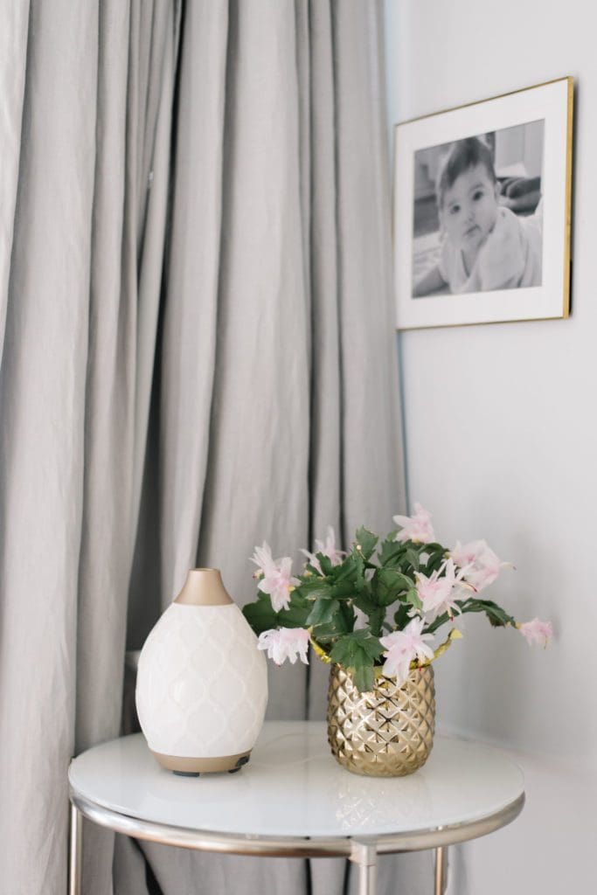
The maximum extent of the white ceramic diffuser is roughly 0.21 meters.
The breadth of the white ceramic diffuser is about 0.13 meters.
Measured in 3D, the distance from the framed photograph at <485, 211> to the textured gold vase at <381, 723> is 0.62 meters.
At its longest, the white tabletop measures roughly 0.45 meters.
The real-world width of the textured gold vase at <381, 723> is close to 0.10 meters.
In camera coordinates, the textured gold vase at <381, 723> has a depth of 1.58 meters.
